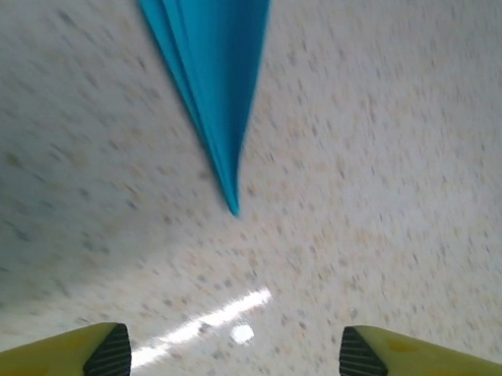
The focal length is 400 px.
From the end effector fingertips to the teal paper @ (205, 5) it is 5 in.
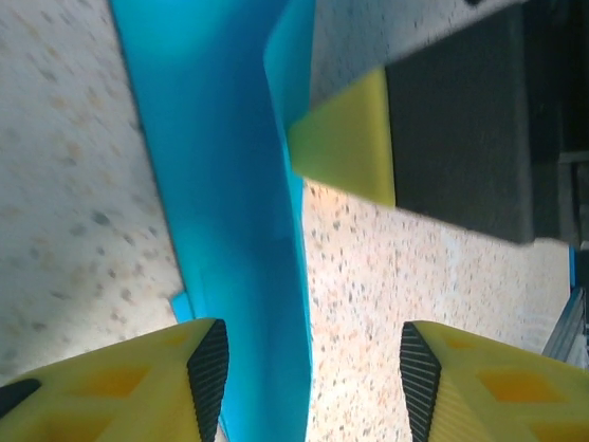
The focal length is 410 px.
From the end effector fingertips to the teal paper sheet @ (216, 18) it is 4 in.
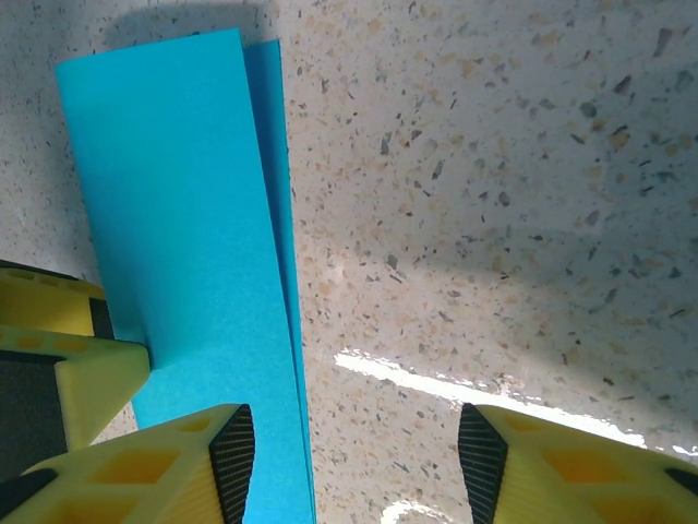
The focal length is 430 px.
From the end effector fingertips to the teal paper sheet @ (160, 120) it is 5 in.
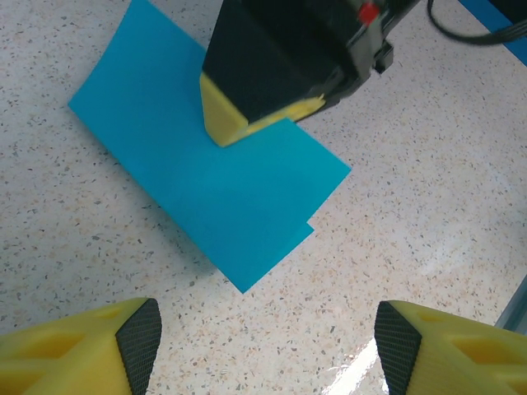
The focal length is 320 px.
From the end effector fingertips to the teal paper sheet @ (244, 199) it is 4 in.
